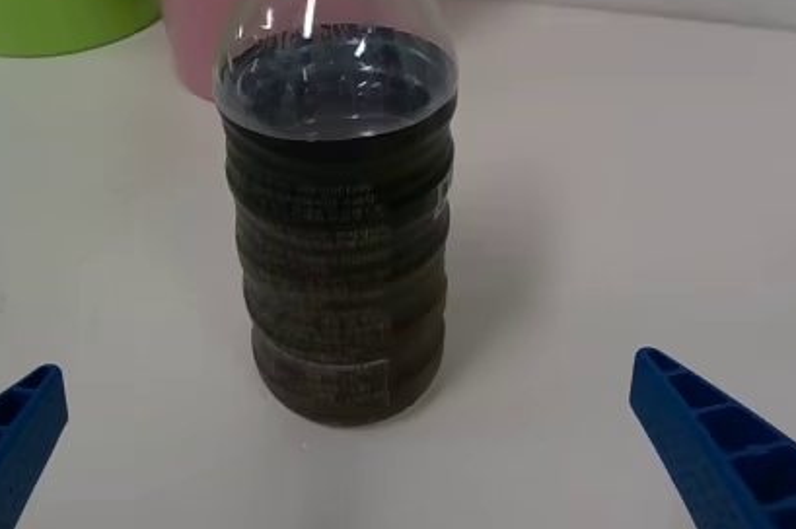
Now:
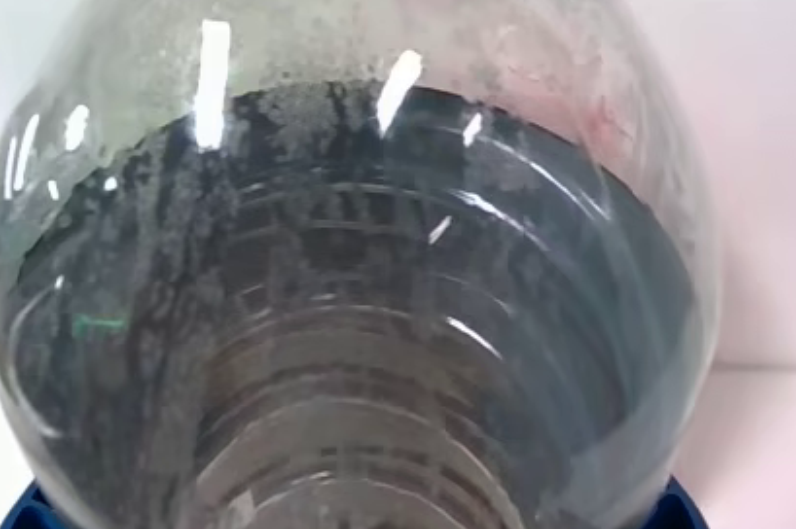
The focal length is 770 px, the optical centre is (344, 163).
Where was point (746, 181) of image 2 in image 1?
out of view
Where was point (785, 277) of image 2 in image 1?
out of view
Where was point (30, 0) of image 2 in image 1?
out of view
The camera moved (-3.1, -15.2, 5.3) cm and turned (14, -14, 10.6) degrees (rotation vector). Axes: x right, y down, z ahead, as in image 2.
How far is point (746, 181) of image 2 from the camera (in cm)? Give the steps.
Same point in image 1: out of view, so can't triangulate
Estimated depth ≈ 42.1 cm
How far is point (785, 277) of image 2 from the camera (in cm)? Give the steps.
Same point in image 1: out of view, so can't triangulate
Estimated depth ≈ 43.5 cm
